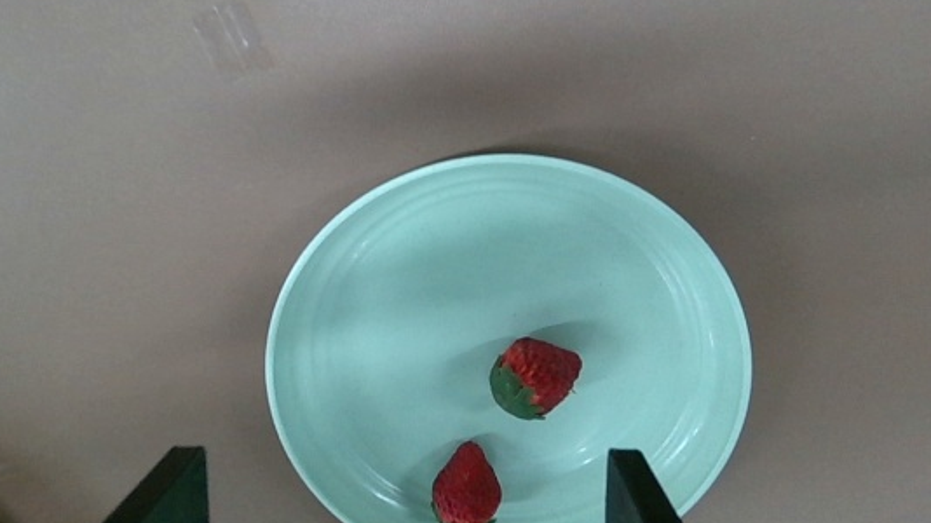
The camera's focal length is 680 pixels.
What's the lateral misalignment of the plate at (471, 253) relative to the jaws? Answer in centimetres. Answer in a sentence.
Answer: Measured left/right from the fingertips, the plate at (471, 253) sits 1.8 cm to the right.
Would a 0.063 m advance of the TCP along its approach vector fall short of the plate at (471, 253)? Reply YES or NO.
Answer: YES
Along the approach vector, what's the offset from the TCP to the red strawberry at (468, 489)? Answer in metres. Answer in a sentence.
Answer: For the fingertips to be even with the red strawberry at (468, 489), the arm must advance 0.124 m.
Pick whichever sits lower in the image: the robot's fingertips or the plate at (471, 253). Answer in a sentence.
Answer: In the image, the robot's fingertips appear lower than the plate at (471, 253).
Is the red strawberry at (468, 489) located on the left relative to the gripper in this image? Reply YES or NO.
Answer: NO
